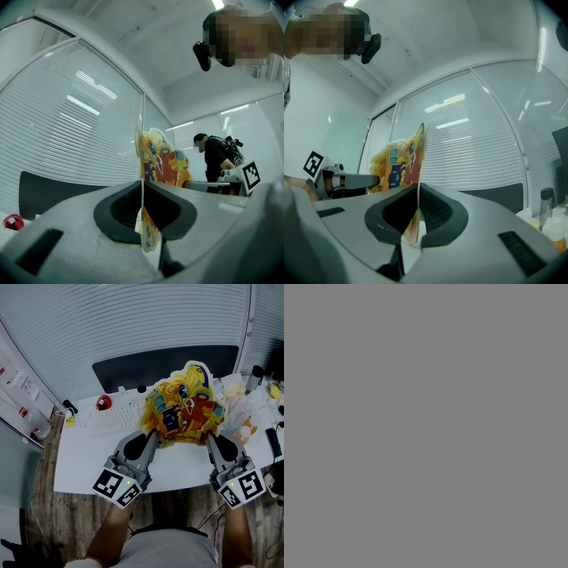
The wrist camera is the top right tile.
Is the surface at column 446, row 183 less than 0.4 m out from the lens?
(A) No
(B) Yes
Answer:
A
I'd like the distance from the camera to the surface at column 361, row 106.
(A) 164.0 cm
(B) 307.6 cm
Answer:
A
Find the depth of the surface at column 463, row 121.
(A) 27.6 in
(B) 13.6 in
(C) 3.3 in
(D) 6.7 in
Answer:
A
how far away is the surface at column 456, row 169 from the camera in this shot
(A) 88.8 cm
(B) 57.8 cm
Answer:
B
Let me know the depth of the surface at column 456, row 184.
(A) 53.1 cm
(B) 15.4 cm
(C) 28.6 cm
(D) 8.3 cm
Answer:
A
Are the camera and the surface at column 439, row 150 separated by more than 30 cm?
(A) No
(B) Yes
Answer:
B
